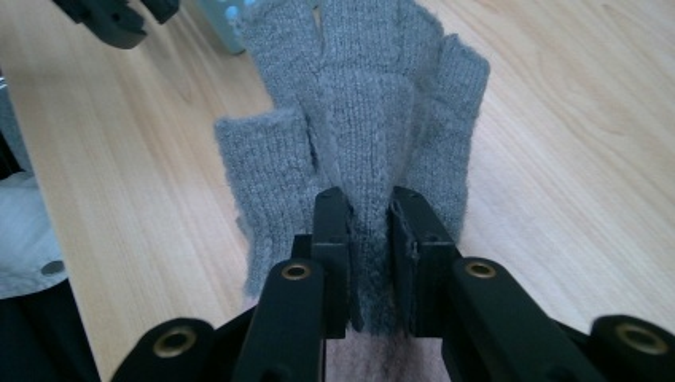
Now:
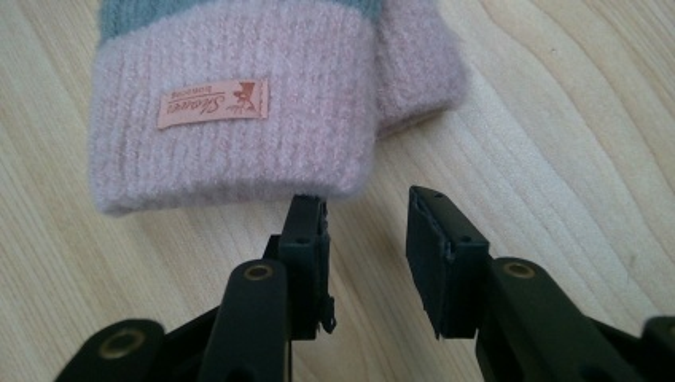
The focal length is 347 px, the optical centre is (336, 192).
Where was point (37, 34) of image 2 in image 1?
[203, 267]
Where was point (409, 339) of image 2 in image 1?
out of view
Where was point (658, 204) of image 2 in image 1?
out of view
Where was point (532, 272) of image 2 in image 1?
on the gripper
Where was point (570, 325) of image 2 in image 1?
on the gripper
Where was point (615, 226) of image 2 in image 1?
out of view
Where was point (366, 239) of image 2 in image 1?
out of view
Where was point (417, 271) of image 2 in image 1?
on the gripper
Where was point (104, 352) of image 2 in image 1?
on the gripper
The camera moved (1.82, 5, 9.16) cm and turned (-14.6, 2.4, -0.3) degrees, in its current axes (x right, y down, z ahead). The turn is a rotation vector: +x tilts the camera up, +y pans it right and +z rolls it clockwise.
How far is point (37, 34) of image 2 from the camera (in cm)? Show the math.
Same point in image 1: (203, 267)
Lens distortion: small
Without the rotation = (203, 267) rotated by (14.6, -2.4, 0.3) degrees = (189, 177)
Shift in x = 189 - 37 = 152 px
Pixels from centre = 189 - 336 = -147 px
Depth = (focal length * move right - pixels from centre * move ahead) / shift = (347 * 1.82 - (-147) * 9.16) / 152 = (631.54 - (-1346.52)) / 152 = 1978.06 / 152 = 13.0 cm
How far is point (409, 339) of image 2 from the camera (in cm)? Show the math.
Same point in image 1: out of view, so can't triangulate
Depth: about 11.7 cm
